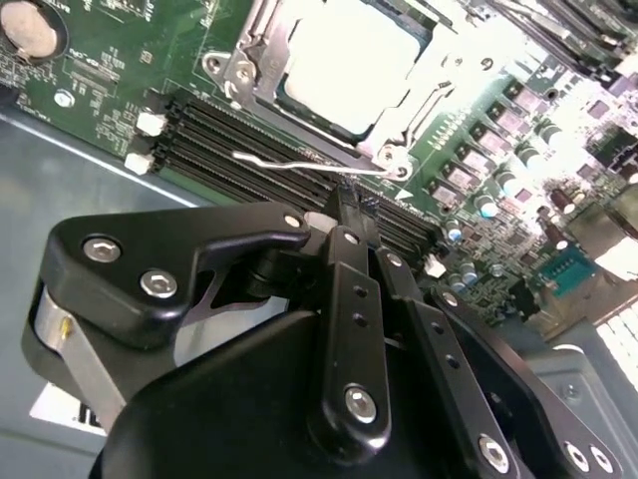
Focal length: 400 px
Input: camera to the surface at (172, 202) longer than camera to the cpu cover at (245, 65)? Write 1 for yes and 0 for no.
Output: 1
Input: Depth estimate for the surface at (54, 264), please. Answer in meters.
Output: The camera is 0.069m from the surface at (54, 264).
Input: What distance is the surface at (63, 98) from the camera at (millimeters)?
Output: The surface at (63, 98) sits about 169mm away.
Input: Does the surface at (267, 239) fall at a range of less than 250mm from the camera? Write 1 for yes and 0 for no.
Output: 1
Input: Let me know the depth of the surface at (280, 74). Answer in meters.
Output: It's 0.155m away.
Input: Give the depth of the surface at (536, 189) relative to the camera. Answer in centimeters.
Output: About 18.8cm from the camera.
